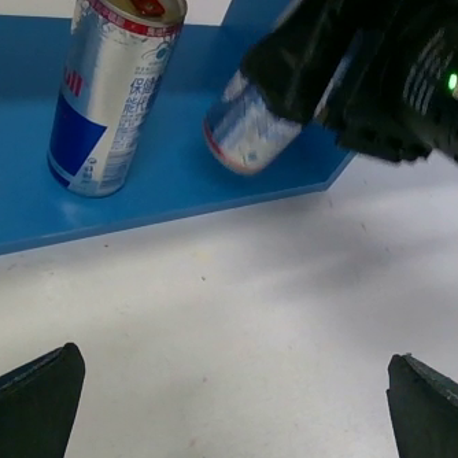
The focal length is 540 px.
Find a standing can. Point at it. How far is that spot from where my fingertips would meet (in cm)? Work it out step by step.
Where the fingertips would meet: at (232, 363), depth ≈ 14.9 cm
Standing can: at (113, 82), depth ≈ 27.7 cm
Forward = object depth - fingertip depth = 27.7 - 14.9 = 12.8 cm
Right of the fingertips ≈ -6.7 cm
Down from the fingertips ≈ -13.0 cm
Distance = √(forward² + right² + down²) = √(12.8² + (-6.7)² + (-13.0)²) = 19.4 cm
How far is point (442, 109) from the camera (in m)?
0.212
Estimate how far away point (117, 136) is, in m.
0.310
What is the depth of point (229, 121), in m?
0.333
